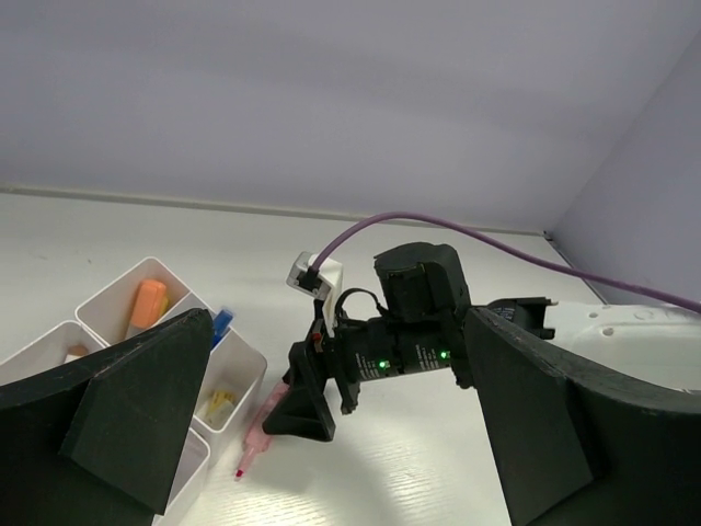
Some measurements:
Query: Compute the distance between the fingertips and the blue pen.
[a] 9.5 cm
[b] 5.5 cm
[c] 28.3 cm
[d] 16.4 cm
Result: c
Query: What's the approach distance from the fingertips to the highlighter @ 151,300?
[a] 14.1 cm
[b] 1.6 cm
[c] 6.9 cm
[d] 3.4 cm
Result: a
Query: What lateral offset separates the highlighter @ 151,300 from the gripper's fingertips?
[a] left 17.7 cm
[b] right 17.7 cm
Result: a
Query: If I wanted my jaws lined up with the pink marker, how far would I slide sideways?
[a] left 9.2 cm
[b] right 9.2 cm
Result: a
